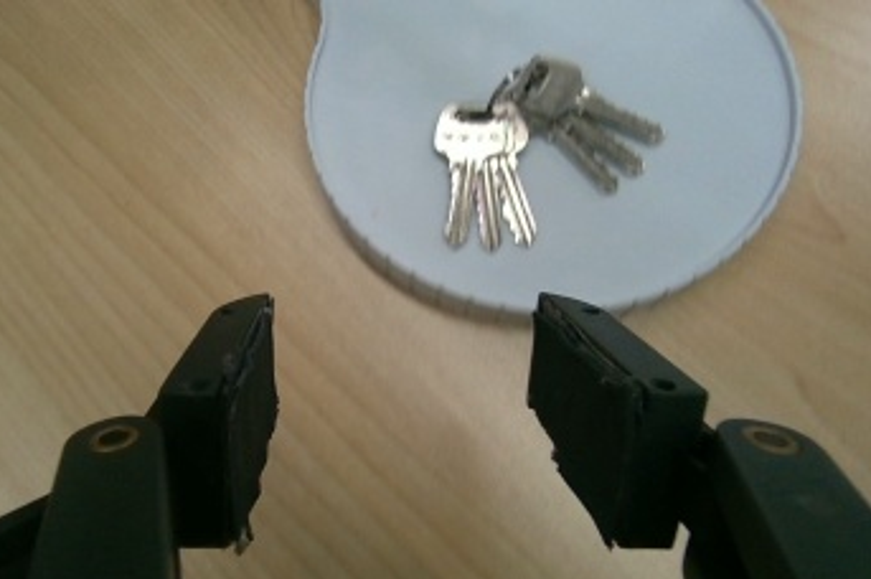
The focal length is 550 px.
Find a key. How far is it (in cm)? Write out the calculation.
Location: (570, 113)
Edge pixels: (513, 72), (644, 167)
Span in pixels = sqrt((644 - 513)^2 + (167 - 72)^2) = 162 px
True span: about 5.7 cm
Distance from the camera = focal length * true span / span in pixels = 550 * 5.7 / 162 = 19.4 cm
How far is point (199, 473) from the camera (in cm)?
7.1
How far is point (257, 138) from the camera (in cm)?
21.9
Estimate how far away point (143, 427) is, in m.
0.068
